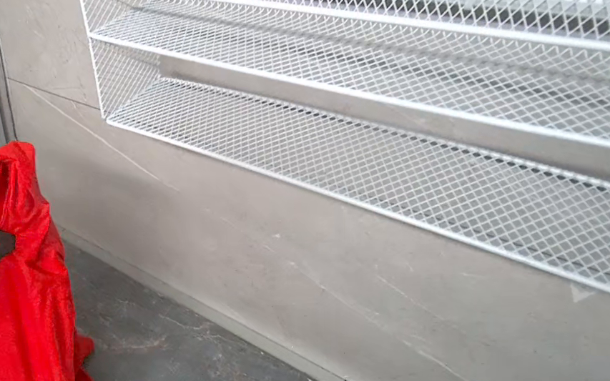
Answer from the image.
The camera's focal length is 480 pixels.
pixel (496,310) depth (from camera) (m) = 0.522
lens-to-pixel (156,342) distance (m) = 0.593
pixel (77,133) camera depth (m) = 0.649
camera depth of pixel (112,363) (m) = 0.552
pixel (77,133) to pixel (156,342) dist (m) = 0.305
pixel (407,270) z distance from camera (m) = 0.538
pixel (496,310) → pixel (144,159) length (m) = 0.408
